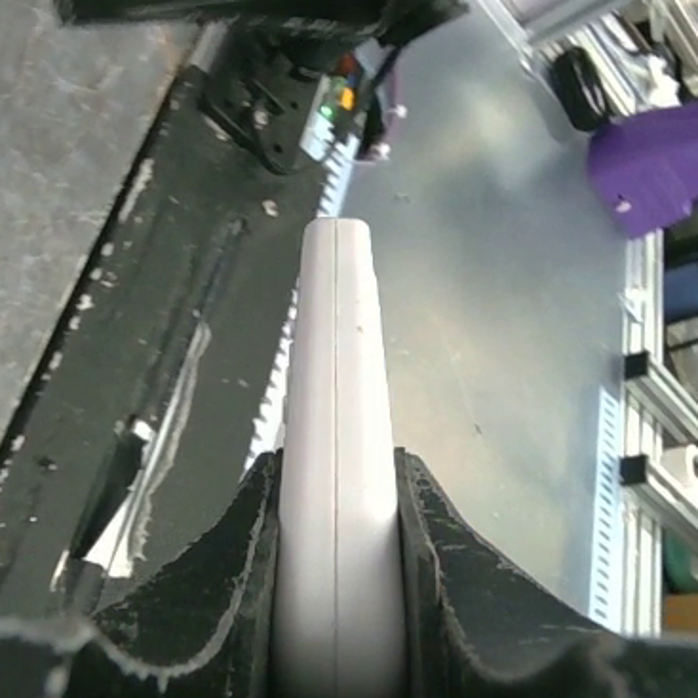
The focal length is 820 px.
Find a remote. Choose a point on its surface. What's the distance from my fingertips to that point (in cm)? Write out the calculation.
Where the fingertips would meet: pixel (340, 462), depth ≈ 14.9 cm
Remote: pixel (333, 337), depth ≈ 14.6 cm
Ahead = object depth − fingertip depth = 14.6 − 14.9 = -0.3 cm
Right of the fingertips ≈ -0.1 cm
Down from the fingertips ≈ -2.3 cm
Total distance = √(ahead² + right² + down²) = √((-0.3)² + (-0.1)² + (-2.3)²) = 2.3 cm
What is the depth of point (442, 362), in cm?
58.5
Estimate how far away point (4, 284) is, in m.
0.356
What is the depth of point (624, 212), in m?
0.867
